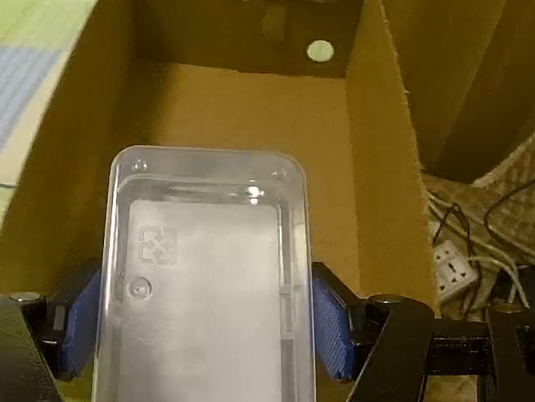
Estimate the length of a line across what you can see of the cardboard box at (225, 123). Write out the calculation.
Actual size ≈ 22.0 cm
Edges: (41, 121), (412, 127)
Apparent size = sqrt((412 - 41)^2 + (127 - 121)^2) = 371 px
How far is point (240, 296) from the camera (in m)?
0.127
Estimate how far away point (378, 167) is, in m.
0.376
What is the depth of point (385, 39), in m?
0.379
